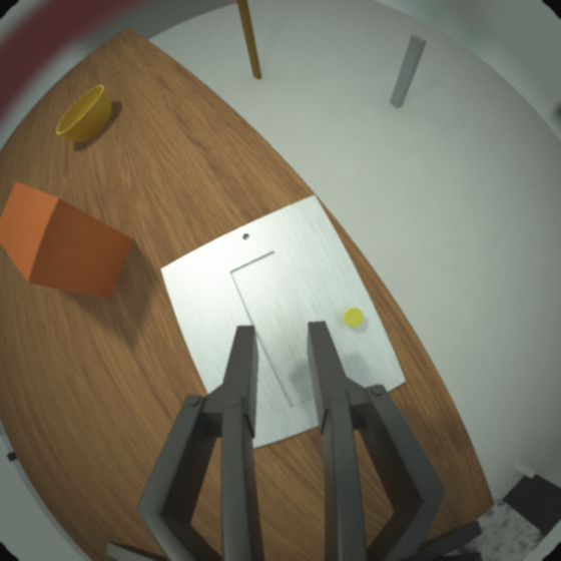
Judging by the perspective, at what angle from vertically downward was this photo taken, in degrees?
11
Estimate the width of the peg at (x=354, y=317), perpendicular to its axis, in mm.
13
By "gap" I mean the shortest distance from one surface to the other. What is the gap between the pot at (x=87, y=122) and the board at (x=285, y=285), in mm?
290
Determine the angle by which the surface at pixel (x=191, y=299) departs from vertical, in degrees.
90
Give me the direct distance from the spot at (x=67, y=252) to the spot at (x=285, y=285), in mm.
174
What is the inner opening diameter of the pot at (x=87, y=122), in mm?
101
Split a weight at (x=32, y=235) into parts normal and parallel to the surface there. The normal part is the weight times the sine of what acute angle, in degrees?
90
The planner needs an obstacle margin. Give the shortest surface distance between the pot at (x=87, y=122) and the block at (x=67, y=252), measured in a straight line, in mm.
126
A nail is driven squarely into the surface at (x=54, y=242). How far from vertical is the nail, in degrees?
90
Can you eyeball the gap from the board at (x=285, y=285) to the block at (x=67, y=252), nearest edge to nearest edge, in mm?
53
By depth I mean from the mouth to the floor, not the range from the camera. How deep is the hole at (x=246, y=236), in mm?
5
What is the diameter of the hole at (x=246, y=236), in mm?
6
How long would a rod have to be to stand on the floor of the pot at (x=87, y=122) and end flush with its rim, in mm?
43
